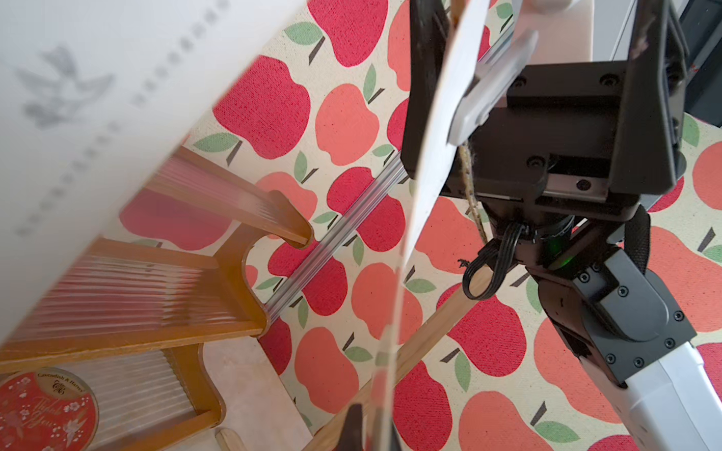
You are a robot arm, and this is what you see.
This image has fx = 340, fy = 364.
greater camera distance (pixel (x=255, y=125), pixel (x=532, y=327))	Pixel (x=532, y=327)
deeper object, pixel (x=275, y=50) vs pixel (x=667, y=177)	Pixel (x=275, y=50)
more remote of pixel (x=218, y=413) and pixel (x=686, y=261)	Pixel (x=686, y=261)
Distance (pixel (x=532, y=327), pixel (x=502, y=398))	13.8 cm
distance pixel (x=275, y=50) to pixel (x=667, y=177)	48.8 cm
est. distance pixel (x=218, y=413) to pixel (x=686, y=261)	80.1 cm
pixel (x=502, y=398) observed depth	64.2 cm
